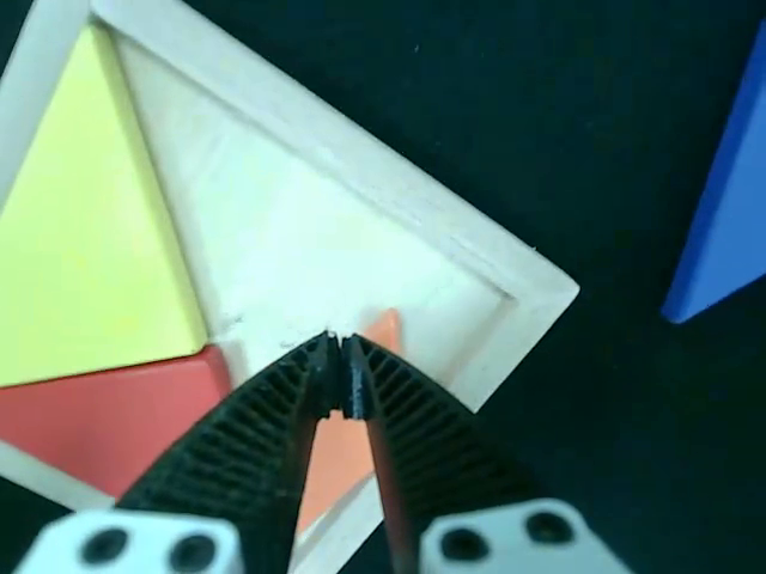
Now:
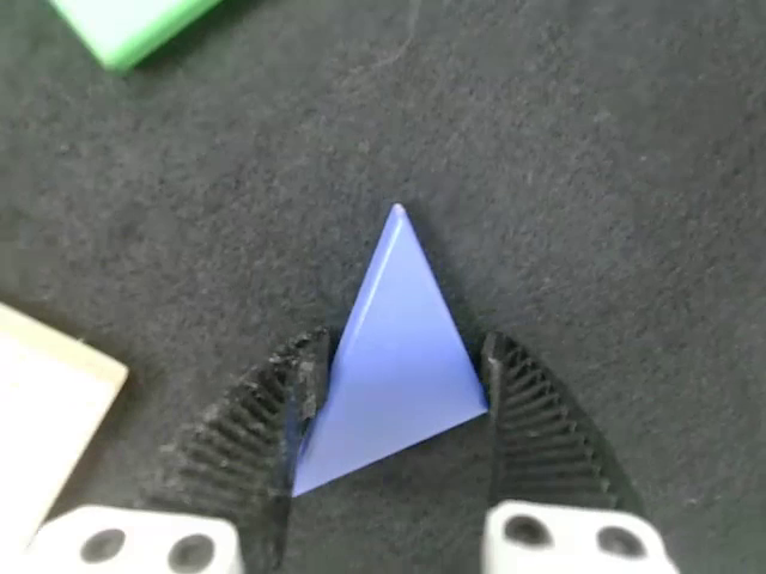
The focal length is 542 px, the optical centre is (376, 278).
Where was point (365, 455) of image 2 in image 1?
[718, 285]
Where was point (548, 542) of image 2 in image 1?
on the gripper
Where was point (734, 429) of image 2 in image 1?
out of view
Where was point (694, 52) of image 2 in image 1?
out of view
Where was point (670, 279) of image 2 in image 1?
out of view
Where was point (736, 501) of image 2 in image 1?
out of view
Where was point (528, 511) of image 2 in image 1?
on the gripper
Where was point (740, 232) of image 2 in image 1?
out of view
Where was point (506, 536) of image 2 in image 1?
on the gripper
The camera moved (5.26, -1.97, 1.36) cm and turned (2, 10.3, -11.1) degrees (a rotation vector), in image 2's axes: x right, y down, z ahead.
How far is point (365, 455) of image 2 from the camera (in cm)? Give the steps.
Match in image 1: (718, 285)
Lens distortion: small
Corrected for the turn = (718, 285) rotated by (-2, -10.3, 11.1) degrees = (587, 354)
Shift in x = 587 − 365 = 222 px
Pixels from centre = 587 − 376 = 211 px
Depth = (focal length × move right − pixels from centre × move ahead) / shift = (542 × 5.26 − 211 × 1.36) / 222 = (2850.92 − 286.96) / 222 = 2563.96 / 222 = 11.5 cm
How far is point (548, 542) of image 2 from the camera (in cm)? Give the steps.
Match in image 1: it moves with the camera, so can't triangulate
Depth by eye ≈ 7.3 cm
